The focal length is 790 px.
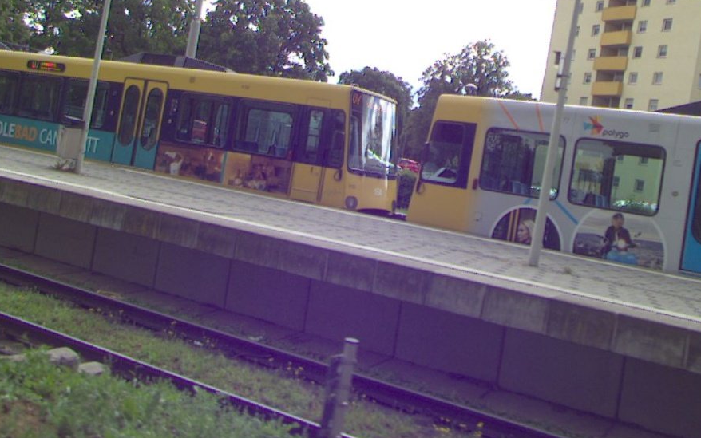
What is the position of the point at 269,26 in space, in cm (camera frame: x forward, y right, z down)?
(6505, -677, -1552)

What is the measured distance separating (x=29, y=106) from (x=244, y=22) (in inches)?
1752

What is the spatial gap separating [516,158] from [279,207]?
5.67 metres

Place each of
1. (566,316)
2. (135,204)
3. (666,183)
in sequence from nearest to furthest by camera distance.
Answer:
(566,316) → (135,204) → (666,183)

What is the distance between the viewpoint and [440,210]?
14855mm

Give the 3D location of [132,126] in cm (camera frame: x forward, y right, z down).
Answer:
(2000, -552, -227)

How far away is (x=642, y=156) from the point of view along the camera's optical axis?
599 inches

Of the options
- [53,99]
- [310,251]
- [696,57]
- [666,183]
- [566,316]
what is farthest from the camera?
[696,57]

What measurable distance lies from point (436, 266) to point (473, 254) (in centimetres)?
260

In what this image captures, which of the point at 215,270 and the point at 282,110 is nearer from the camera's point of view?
the point at 215,270

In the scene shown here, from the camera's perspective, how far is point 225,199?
14088 millimetres

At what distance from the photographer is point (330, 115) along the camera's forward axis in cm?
1627

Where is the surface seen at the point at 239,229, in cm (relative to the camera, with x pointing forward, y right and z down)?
(905, -125, 11)

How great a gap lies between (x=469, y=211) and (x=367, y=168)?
2974 mm

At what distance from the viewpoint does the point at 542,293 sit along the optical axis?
7387 mm

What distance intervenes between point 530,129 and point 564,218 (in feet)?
5.38

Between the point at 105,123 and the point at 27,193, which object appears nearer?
the point at 27,193

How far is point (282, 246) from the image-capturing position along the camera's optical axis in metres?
8.70

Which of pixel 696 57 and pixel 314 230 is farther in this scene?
pixel 696 57

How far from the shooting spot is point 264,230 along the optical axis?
934 centimetres

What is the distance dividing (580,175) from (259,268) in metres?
7.24

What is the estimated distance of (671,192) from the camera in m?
12.6

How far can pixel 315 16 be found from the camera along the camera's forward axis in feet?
233
